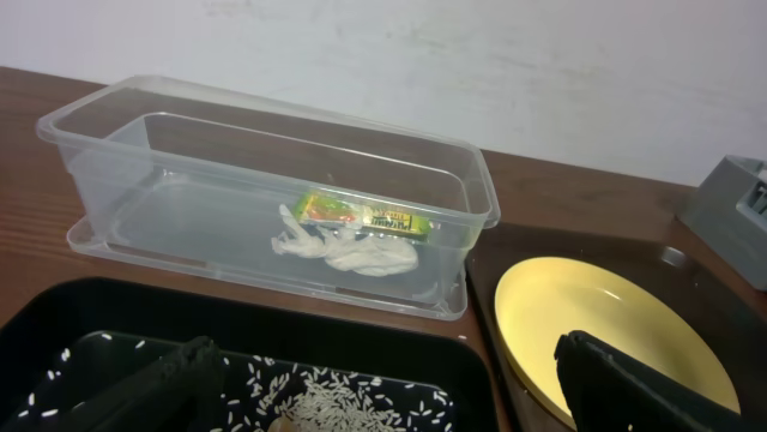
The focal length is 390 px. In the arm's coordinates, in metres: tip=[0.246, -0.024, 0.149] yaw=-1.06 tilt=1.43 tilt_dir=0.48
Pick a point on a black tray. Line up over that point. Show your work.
Black tray: pixel (94, 317)
Spot straight below the gripper: below the image
Gap right in the image ≈ -0.154 m
Gap up in the image ≈ 0.101 m
Image right, in the arm's axes = (cos(yaw), sin(yaw)) = (cos(-1.06), sin(-1.06)) = (0.489, -0.872)
Image up, in the arm's axes = (-sin(yaw), cos(yaw)) = (0.872, 0.489)
Move = gap right × image right + gap up × image up = -0.154 × (0.489, -0.872) + 0.101 × (0.872, 0.489) = (0.013, 0.184) m
Target = tip + move = (0.246, -0.024) + (0.013, 0.184) = (0.259, 0.160) m
Length of the move = √(0.013² + 0.184²) = 0.184 m
Lined up before the move (within 0.02 m)? 0.184 ≥ 0.02, so no
